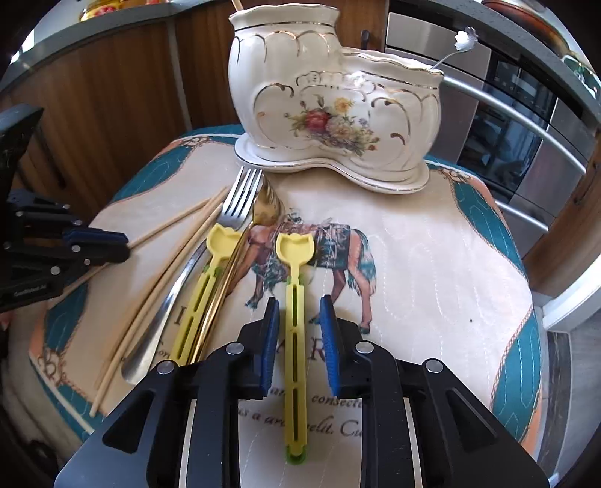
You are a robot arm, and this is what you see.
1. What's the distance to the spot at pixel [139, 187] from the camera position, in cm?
Close to 20.1 centimetres.
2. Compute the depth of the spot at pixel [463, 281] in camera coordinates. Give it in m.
Depth: 0.136 metres.
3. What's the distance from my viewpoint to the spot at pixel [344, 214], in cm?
The camera is 17.6 centimetres from the spot at pixel [344, 214].
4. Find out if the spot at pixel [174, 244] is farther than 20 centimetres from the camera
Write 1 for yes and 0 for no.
0
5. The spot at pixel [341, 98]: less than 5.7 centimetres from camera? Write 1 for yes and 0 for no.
0
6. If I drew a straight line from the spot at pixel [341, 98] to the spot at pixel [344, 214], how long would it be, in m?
~0.087 metres
